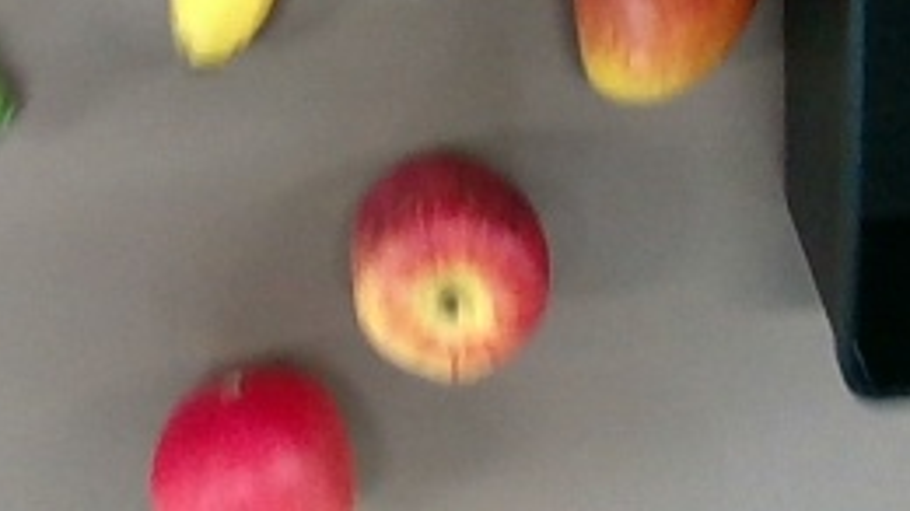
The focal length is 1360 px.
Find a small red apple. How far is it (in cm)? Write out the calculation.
Pixel: (253, 453)
Edges: (152, 479), (351, 479)
Size in the image = 351 - 152 = 199 px
Real size ≈ 7.3 cm
Distance from the camera = focal length · real size / size in the image = 1360 · 7.3 / 199 = 49.9 cm
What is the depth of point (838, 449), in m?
0.543
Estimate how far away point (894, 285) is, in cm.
46.1
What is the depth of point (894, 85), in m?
0.482
